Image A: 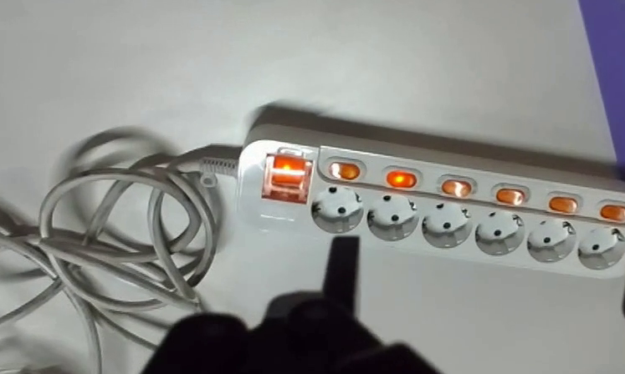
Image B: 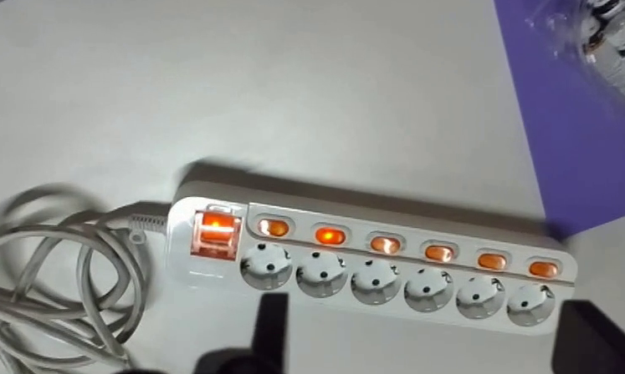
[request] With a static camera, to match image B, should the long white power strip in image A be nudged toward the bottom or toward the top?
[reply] Toward the bottom
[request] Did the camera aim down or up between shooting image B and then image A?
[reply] Down
